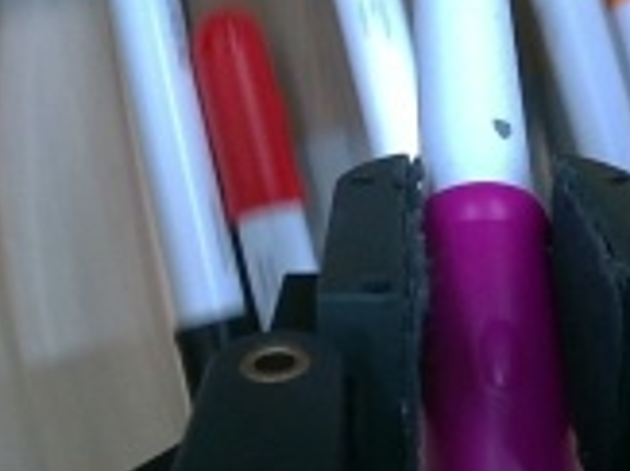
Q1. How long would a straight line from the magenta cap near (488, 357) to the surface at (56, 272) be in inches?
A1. Just about 5.2 in.

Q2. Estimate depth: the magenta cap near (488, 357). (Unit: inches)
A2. I'd estimate 3.5 in.

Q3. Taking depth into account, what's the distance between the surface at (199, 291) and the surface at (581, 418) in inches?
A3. 4.2 in

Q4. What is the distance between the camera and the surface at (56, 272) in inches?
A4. Depth: 7.8 in.

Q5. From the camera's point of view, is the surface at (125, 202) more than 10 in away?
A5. Nope.

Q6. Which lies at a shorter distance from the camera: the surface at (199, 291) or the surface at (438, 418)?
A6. The surface at (438, 418) is in front.

